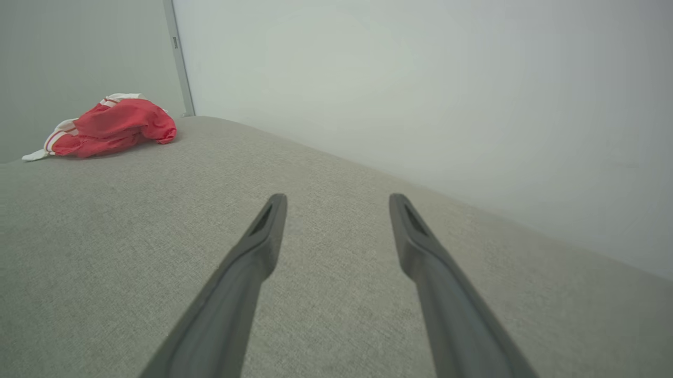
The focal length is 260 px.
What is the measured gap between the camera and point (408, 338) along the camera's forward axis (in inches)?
7.64

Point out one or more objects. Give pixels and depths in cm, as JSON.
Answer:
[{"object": "garment", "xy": [113, 128], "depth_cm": 40.0}]

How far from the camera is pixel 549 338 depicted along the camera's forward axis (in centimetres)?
20.3

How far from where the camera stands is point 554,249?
30.9cm

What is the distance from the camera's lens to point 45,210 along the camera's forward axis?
11.42 inches

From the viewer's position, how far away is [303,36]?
64.0 centimetres

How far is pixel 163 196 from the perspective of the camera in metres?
0.32

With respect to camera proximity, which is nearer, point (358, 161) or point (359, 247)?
point (359, 247)

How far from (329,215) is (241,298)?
0.807 feet

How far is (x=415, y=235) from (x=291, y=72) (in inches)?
28.06

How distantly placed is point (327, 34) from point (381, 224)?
0.50 metres

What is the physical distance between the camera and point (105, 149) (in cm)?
40.0

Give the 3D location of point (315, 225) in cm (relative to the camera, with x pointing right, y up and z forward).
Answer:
(-2.3, -4.5, 29.6)

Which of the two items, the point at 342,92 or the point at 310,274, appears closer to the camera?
the point at 310,274

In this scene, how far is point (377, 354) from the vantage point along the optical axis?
0.18m

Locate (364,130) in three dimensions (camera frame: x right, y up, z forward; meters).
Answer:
(0.074, 0.139, 0.644)

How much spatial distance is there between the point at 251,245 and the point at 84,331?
216 millimetres
